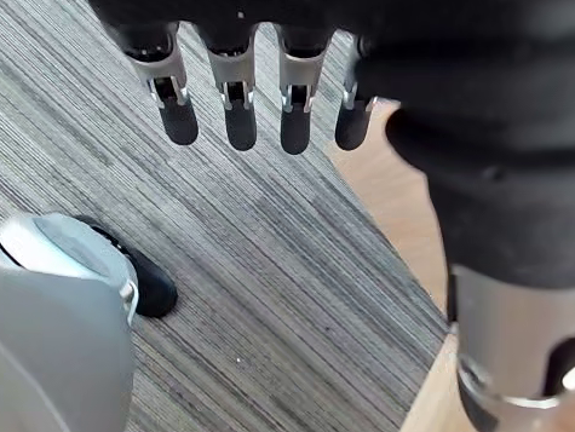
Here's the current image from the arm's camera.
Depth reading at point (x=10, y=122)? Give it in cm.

roughly 52.7 cm

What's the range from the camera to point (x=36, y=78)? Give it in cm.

roughly 55.3 cm

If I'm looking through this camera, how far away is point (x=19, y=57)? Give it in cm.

roughly 55.1 cm

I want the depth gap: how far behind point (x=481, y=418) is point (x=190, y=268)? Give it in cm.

roughly 49.8 cm

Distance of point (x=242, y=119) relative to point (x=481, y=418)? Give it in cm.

roughly 14.2 cm

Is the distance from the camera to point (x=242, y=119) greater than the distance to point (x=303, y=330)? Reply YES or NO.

NO

